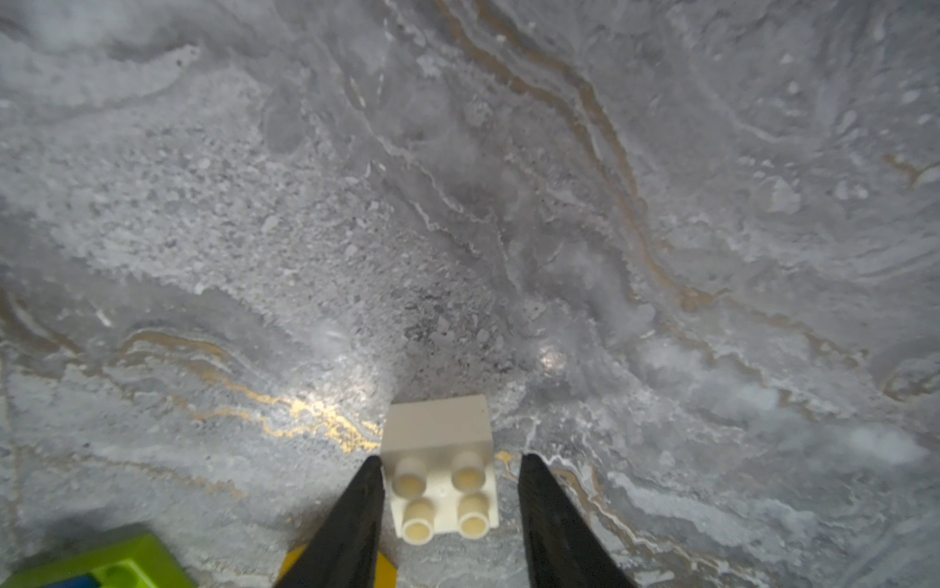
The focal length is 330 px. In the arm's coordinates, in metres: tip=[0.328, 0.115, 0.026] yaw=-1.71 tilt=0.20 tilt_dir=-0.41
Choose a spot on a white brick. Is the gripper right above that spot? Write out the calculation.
White brick: at (439, 473)
Going straight down, the gripper lands at: (457, 475)
Error right in the picture ≈ -0.005 m
Error up in the picture ≈ 0.002 m
Picture right, in the arm's axes = (cos(yaw), sin(yaw)) = (cos(-1.71), sin(-1.71)) = (-0.139, -0.990)
Picture up, in the arm's axes = (-sin(yaw), cos(yaw)) = (0.990, -0.139)
Move = error right × picture right + error up × picture up = -0.005 × (-0.139, -0.990) + 0.002 × (0.990, -0.139) = (0.003, 0.005) m
New position = tip + move = (0.328, 0.115) + (0.003, 0.005) = (0.331, 0.120) m
Length of the move = √(0.003² + 0.005²) = 0.006 m
Lined up (within 0.02 m)? 0.006 < 0.02, so yes
